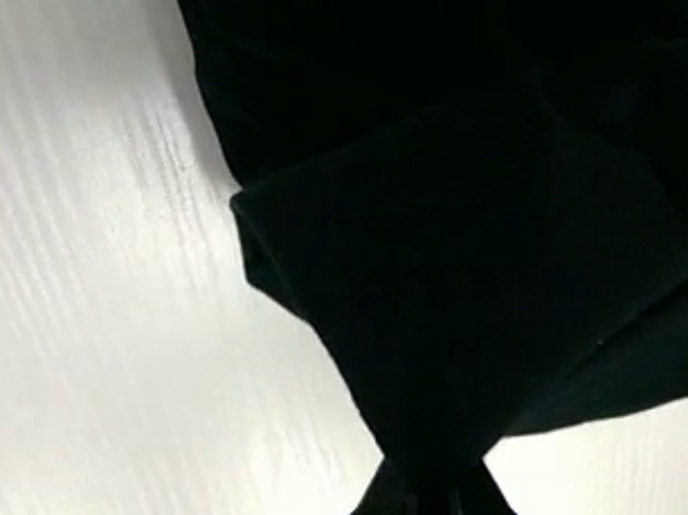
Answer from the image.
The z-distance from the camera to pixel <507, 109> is 6.5 inches.
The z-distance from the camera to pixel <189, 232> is 9.7 inches.
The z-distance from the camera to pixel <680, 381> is 7.0 inches.
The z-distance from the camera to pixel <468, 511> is 4.1 inches.
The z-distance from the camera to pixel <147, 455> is 10.9 inches.
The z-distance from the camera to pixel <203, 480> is 11.3 inches.
